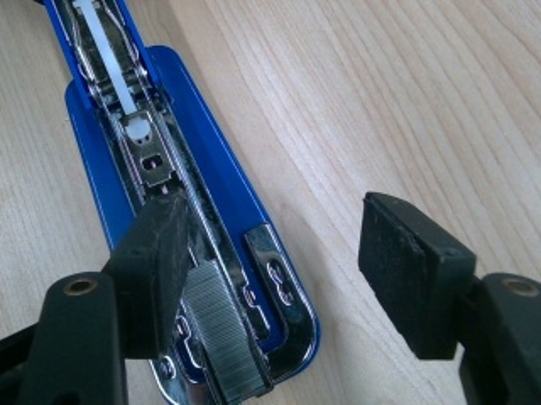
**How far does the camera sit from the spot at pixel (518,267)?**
About 142 millimeters

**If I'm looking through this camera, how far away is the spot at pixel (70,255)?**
About 133 millimeters

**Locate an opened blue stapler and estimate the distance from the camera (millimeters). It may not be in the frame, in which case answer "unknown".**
(222,198), 129 millimeters

